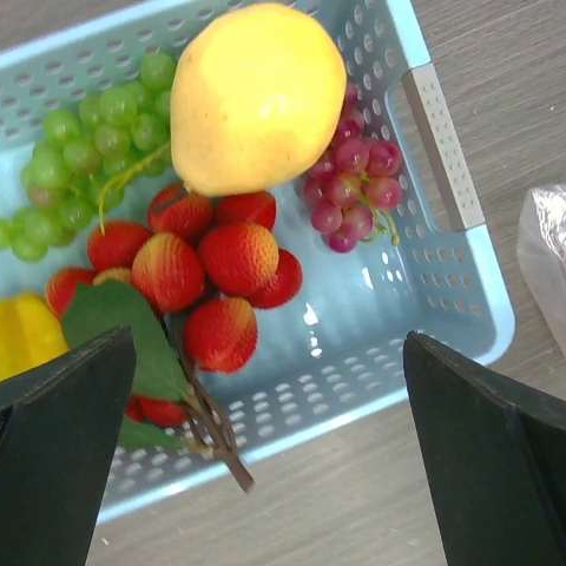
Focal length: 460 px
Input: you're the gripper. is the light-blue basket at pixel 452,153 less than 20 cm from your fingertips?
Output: yes
